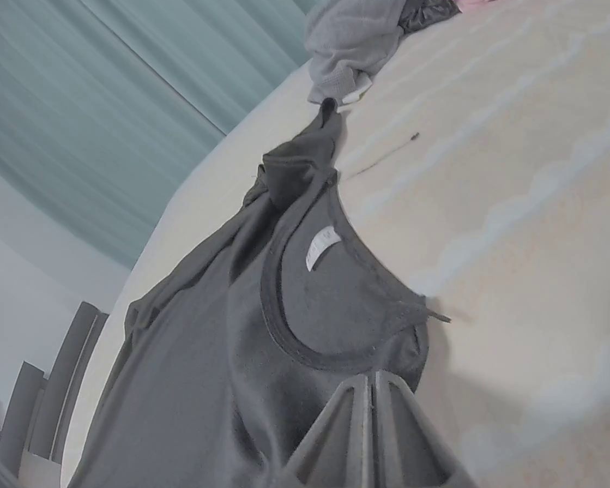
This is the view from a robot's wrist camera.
- depth to pixel <364, 34>: 33.7 centimeters
- pixel <347, 61> depth (from camera): 31.4 centimeters
- extra depth of pixel <126, 114> over pixel <454, 146>: 135.6 centimeters
- pixel <364, 34>–pixel <347, 61> distance: 7.8 centimeters
- pixel <250, 43> depth from viewpoint: 127.1 centimeters
- pixel <346, 277> depth from viewpoint: 16.2 centimeters
- viewer distance to pixel <524, 303>: 8.4 centimeters
- distance between pixel <250, 43> and pixel <524, 303>: 162.7 centimeters
